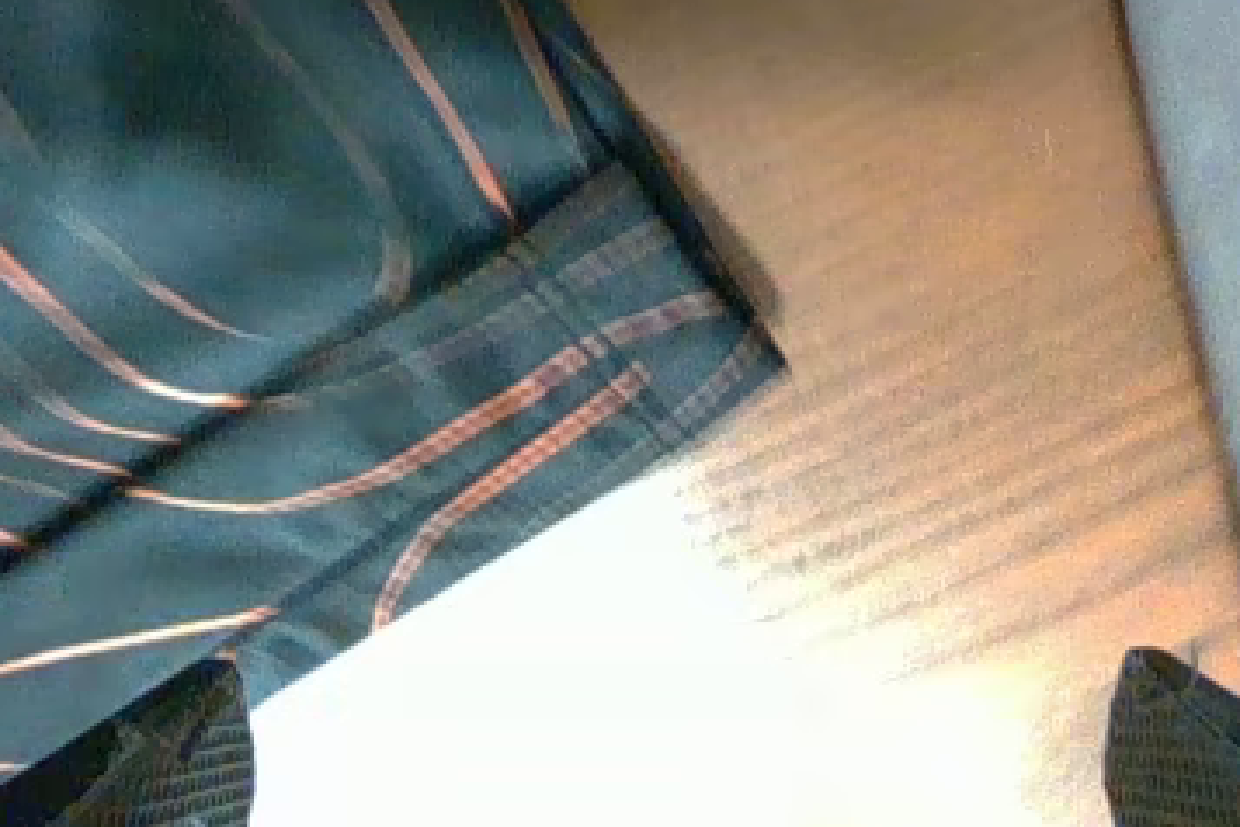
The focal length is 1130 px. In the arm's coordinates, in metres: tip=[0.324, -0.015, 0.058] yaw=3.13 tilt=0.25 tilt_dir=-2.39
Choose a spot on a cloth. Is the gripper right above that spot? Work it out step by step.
Cloth: at (151, 290)
Where the gripper would land: (582, 450)
Offset right in the picture ≈ -0.056 m
Offset up in the picture ≈ 0.026 m
Picture right, in the arm's axes = (cos(yaw), sin(yaw)) = (cos(3.13), sin(3.13)) = (-1.000, 0.012)
Picture up, in the arm's axes = (-sin(yaw), cos(yaw)) = (-0.012, -1.000)
Move = offset right × picture right + offset up × picture up = -0.056 × (-1.000, 0.012) + 0.026 × (-0.012, -1.000) = (0.056, -0.027) m
Goal = tip + move = (0.324, -0.015) + (0.056, -0.027) = (0.380, -0.042) m
Distance to move = √(0.056² + (-0.027)²) = 0.062 m
Lined up (within 0.02 m)? 0.062 ≥ 0.02, so no
